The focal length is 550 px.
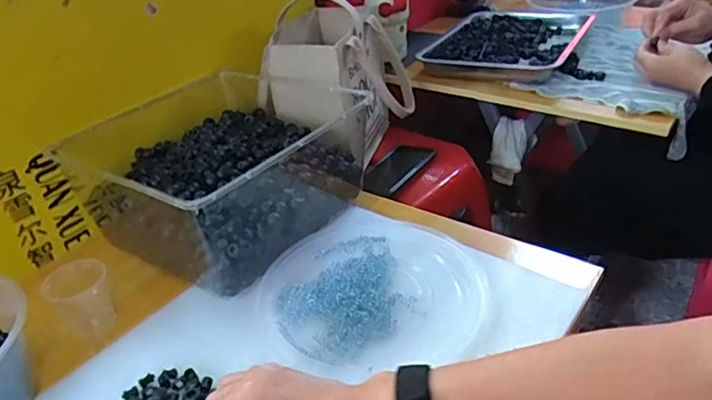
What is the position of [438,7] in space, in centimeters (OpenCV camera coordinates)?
(19.5, -45.6, 131.4)

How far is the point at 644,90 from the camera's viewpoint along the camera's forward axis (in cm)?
90.9

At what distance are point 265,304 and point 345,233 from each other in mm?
150

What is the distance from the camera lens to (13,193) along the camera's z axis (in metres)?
0.696

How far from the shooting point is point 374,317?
1.941 feet

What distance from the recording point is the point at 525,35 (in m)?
1.100

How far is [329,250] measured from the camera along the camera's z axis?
2.299ft

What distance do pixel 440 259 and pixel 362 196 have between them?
19.1 centimetres

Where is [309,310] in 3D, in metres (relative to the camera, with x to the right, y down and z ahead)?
(-0.051, 0.122, 0.610)

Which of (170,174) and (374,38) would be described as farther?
(374,38)

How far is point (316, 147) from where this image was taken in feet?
2.590

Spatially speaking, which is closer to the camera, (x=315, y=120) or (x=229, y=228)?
(x=229, y=228)

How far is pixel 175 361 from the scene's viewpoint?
0.566 m

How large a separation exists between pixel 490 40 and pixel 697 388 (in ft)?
2.813

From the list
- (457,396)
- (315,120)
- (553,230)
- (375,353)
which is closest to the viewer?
(457,396)

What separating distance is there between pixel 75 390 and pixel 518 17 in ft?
3.391

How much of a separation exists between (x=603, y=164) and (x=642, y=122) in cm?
22.7

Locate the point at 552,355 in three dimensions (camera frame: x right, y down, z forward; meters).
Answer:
(0.130, 0.103, 0.366)

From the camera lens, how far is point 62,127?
823 mm

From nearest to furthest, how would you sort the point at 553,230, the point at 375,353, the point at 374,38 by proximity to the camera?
the point at 375,353 < the point at 374,38 < the point at 553,230

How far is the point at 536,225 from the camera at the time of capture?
1.221 meters

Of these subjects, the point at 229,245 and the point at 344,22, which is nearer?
the point at 229,245

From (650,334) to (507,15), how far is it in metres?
0.944
